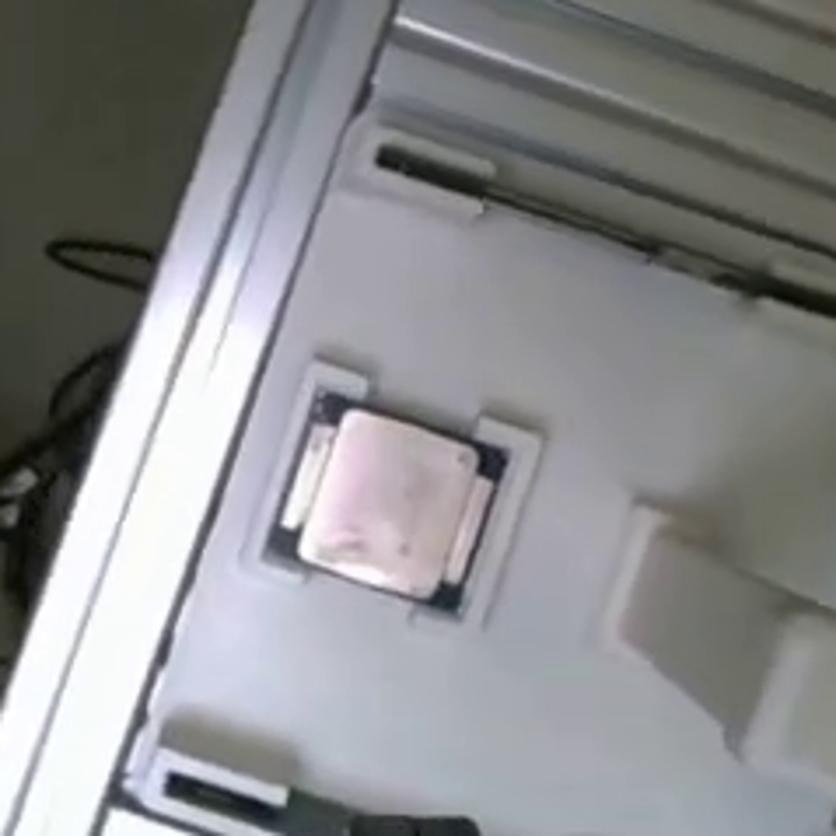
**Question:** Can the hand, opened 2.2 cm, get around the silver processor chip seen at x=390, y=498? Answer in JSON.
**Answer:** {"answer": false}

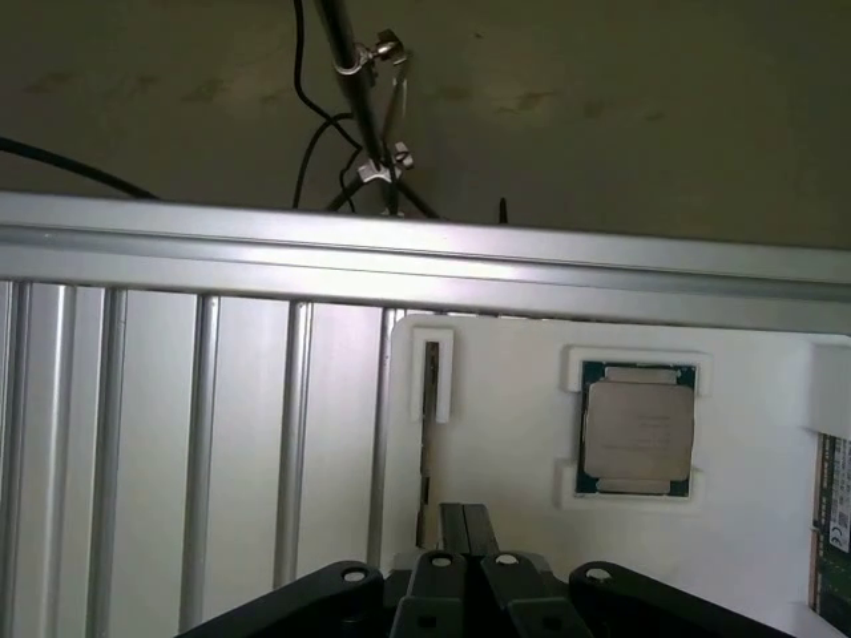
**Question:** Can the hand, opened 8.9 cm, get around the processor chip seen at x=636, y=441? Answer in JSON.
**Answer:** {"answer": true}

